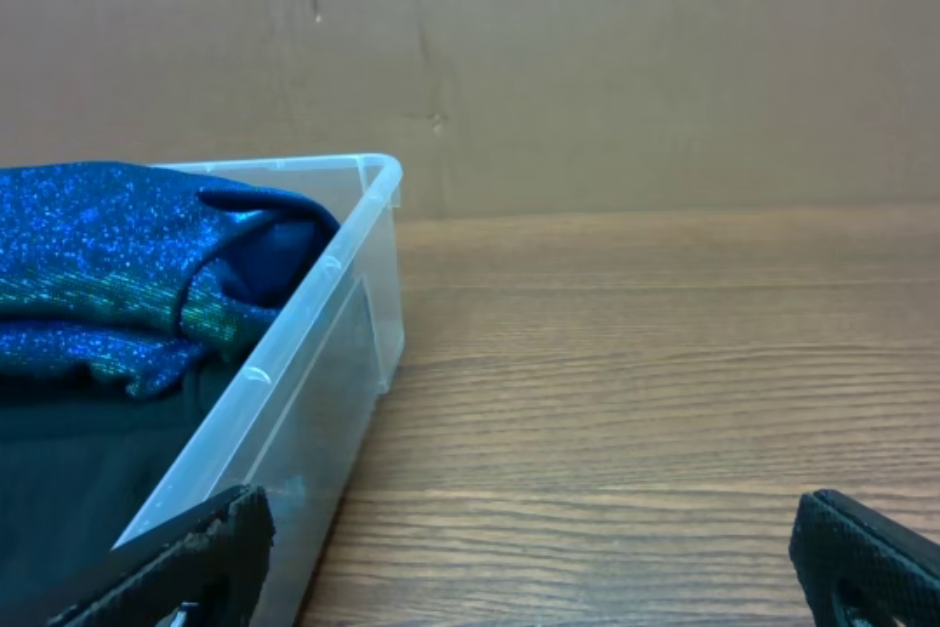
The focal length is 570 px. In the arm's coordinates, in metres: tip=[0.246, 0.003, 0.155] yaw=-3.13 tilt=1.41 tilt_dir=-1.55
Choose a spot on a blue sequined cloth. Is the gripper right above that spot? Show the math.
Blue sequined cloth: pixel (147, 260)
Where the gripper would land: below the picture
Gap right in the picture ≈ -0.163 m
Gap up in the picture ≈ 0.146 m
Picture right, in the arm's axes = (cos(yaw), sin(yaw)) = (cos(-3.13), sin(-3.13)) = (-1.000, -0.012)
Picture up, in the arm's axes = (-sin(yaw), cos(yaw)) = (0.012, -1.000)
Move = gap right · picture right + gap up · picture up = -0.163 · (-1.000, -0.012) + 0.146 · (0.012, -1.000) = (0.165, -0.144) m
New position = tip + move = (0.246, 0.003) + (0.165, -0.144) = (0.411, -0.141) m
Distance to move = √(0.165² + (-0.144)²) = 0.219 m
Lined up (within 0.02 m)? 0.219 ≥ 0.02, so no
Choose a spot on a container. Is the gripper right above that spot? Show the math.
Container: pixel (275, 441)
Where the gripper would land: below the picture
Gap right in the picture ≈ -0.099 m
Gap up in the picture ≈ 0.086 m
Picture right, in the arm's axes = (cos(yaw), sin(yaw)) = (cos(-3.13), sin(-3.13)) = (-1.000, -0.012)
Picture up, in the arm's axes = (-sin(yaw), cos(yaw)) = (0.012, -1.000)
Move = gap right · picture right + gap up · picture up = -0.099 · (-1.000, -0.012) + 0.086 · (0.012, -1.000) = (0.100, -0.085) m
New position = tip + move = (0.246, 0.003) + (0.100, -0.085) = (0.346, -0.082) m
Distance to move = √(0.100² + (-0.085)²) = 0.131 m
Lined up (within 0.02 m)? 0.131 ≥ 0.02, so no
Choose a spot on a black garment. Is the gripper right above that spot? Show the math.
Black garment: pixel (89, 427)
Where the gripper would land: below the picture
Gap right in the picture ≈ -0.172 m
Gap up in the picture ≈ 0.092 m
Picture right, in the arm's axes = (cos(yaw), sin(yaw)) = (cos(-3.13), sin(-3.13)) = (-1.000, -0.012)
Picture up, in the arm's axes = (-sin(yaw), cos(yaw)) = (0.012, -1.000)
Move = gap right · picture right + gap up · picture up = -0.172 · (-1.000, -0.012) + 0.092 · (0.012, -1.000) = (0.173, -0.090) m
New position = tip + move = (0.246, 0.003) + (0.173, -0.090) = (0.419, -0.087) m
Distance to move = √(0.173² + (-0.090)²) = 0.195 m
Lined up (within 0.02 m)? 0.195 ≥ 0.02, so no
